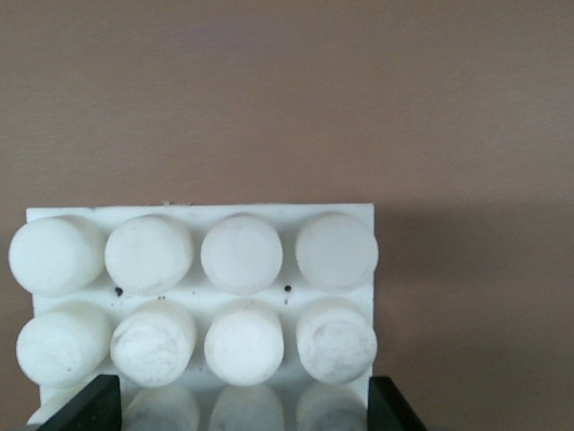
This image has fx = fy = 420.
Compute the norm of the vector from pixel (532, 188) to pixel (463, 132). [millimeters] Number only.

35

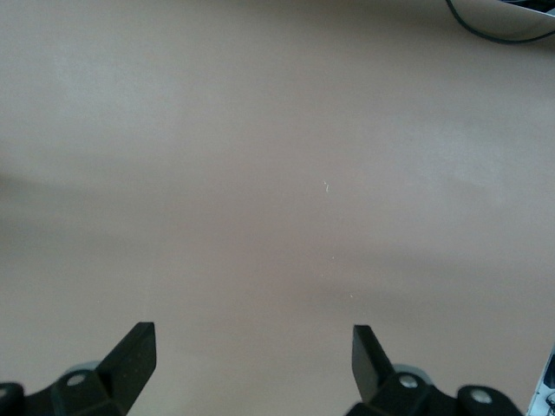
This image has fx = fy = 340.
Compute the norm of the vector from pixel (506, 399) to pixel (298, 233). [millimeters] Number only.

485

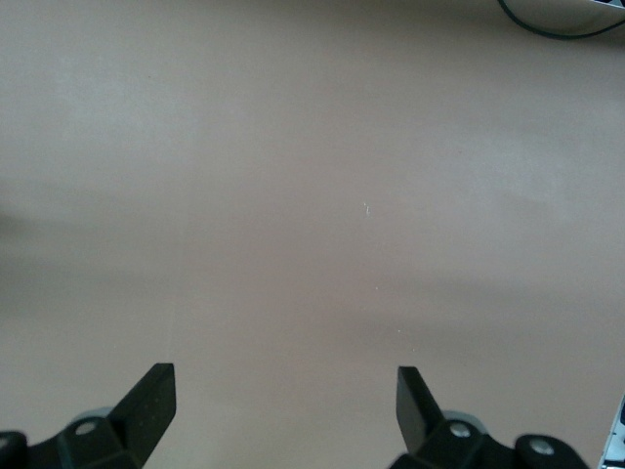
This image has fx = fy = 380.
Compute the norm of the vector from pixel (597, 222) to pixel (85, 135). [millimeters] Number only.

780

